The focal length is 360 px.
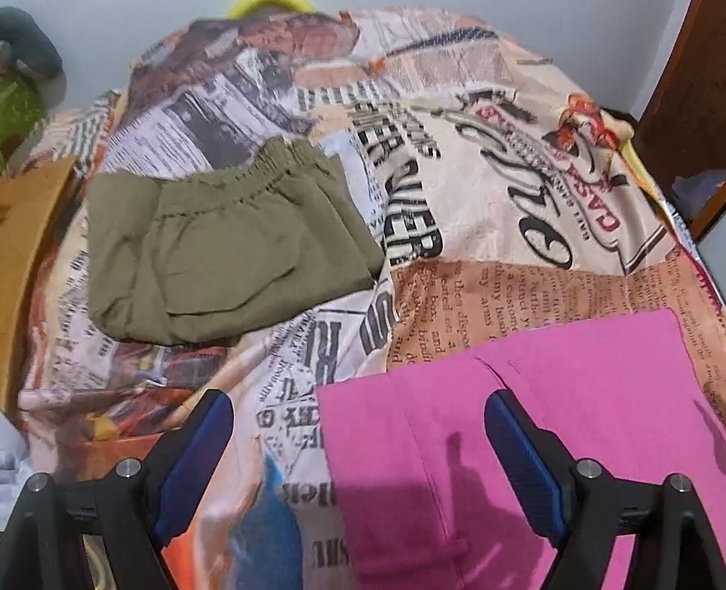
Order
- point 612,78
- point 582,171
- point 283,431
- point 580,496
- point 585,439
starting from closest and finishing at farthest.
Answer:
point 580,496 → point 585,439 → point 283,431 → point 582,171 → point 612,78

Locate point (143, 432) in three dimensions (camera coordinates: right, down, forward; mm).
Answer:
(-165, 103, 219)

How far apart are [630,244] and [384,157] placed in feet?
0.947

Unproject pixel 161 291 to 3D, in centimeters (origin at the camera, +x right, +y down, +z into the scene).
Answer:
(-17.2, -0.3, 27.3)

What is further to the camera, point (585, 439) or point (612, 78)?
point (612, 78)

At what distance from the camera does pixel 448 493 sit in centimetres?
14.0

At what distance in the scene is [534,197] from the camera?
301mm

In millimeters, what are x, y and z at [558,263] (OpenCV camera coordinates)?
(175, -28, 287)

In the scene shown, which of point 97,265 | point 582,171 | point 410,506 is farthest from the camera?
point 582,171

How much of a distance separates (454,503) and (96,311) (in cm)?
30.3

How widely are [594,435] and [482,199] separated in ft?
0.652

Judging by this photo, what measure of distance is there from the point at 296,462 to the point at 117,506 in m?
0.141

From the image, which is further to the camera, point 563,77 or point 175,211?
point 563,77

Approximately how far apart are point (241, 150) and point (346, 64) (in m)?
0.220

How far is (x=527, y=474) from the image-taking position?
78 millimetres

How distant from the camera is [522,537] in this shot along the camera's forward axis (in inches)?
4.85

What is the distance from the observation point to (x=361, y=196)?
0.336m

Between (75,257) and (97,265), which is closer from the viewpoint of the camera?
(97,265)

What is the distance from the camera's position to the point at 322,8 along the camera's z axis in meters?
1.003

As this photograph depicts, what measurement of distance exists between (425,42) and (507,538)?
2.025 ft

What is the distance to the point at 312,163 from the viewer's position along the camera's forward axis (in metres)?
0.337

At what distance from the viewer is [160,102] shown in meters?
0.410

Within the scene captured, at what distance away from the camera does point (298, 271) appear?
0.281 m
